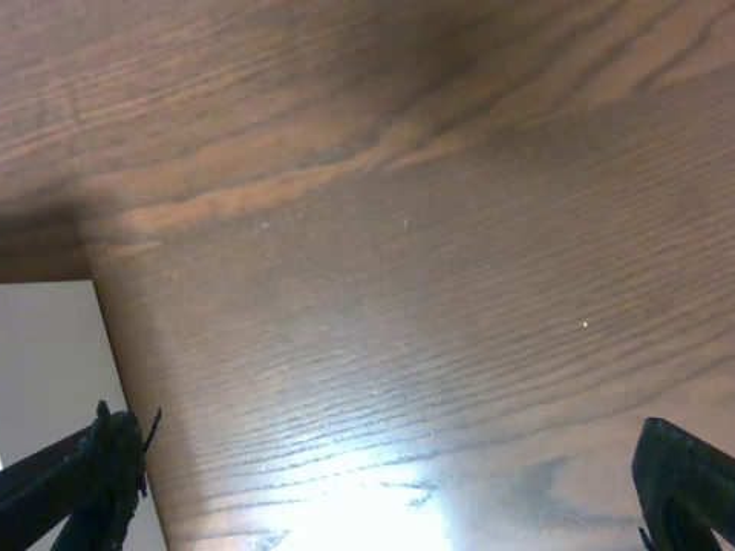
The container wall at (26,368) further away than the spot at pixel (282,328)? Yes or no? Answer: no
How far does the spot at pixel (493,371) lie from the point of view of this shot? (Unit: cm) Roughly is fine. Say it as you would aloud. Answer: twenty-eight centimetres
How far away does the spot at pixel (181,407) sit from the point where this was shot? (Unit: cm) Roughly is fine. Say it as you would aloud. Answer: thirty centimetres
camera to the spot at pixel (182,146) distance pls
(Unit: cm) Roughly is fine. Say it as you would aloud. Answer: thirty centimetres
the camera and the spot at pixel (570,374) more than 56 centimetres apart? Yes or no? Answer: no
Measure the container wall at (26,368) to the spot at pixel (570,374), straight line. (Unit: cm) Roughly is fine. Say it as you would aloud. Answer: twenty-eight centimetres
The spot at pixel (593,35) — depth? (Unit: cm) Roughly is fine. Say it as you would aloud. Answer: twenty-seven centimetres
